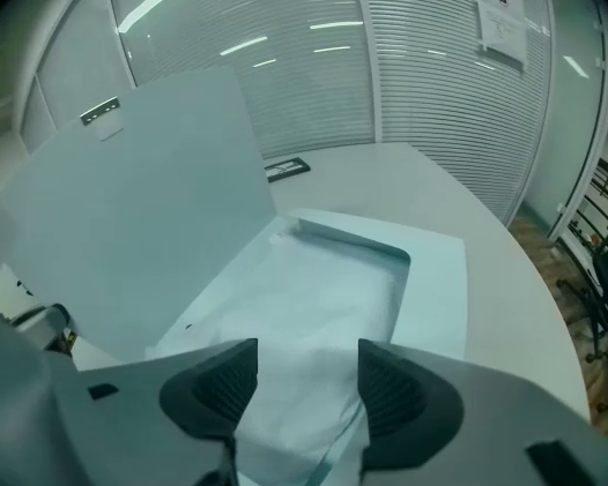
Query: I'm wondering how far point <345, 150> is from point <414, 264>. Measure in cm.
Result: It's about 65.9 cm.
Query: In this image, is point <353, 199> over 21 cm away from the camera? (yes/no)
Result: yes
Query: Along the viewing direction, how far away is point <414, 264>? Measure in cm.
Result: 15.5 cm.
Query: Estimate depth: point <316, 159>. Measure in cm.
Result: Point <316, 159> sits about 63.7 cm away.
Query: what depth is point <324, 245> at
Measure in cm.
Result: Approximately 26.6 cm.
Query: What's the depth to point <345, 150>? Measure in cm.
Result: Maybe 67.2 cm.
